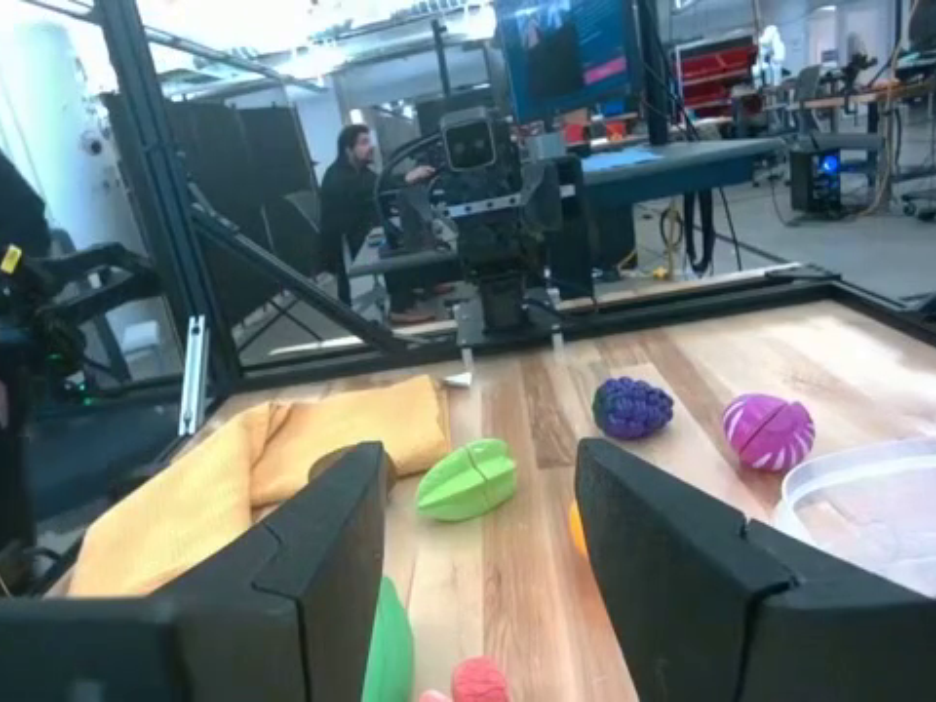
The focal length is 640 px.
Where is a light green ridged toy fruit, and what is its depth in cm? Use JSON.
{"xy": [468, 480], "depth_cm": 43.4}
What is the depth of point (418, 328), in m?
0.898
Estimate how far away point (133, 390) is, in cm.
85.5
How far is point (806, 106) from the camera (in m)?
4.862
